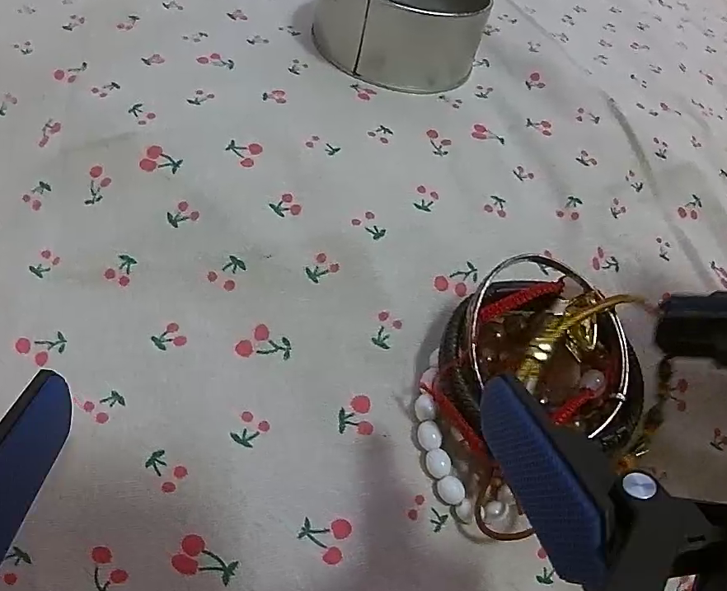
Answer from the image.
> Estimate the distance that separates the surface at [169, 209] and the surface at [11, 27]. (Unit: centimetres) Tell me briefly.
It comes to 17.5 centimetres.
> Estimate the distance that separates the surface at [615, 47] and the surface at [106, 175]. (Unit: centimetres) Tell me briefly.
It comes to 34.6 centimetres.
> Estimate the distance that separates the surface at [207, 180] and the surface at [538, 354]. (Unit: centimetres) Tell me briefly.
It comes to 14.0 centimetres.
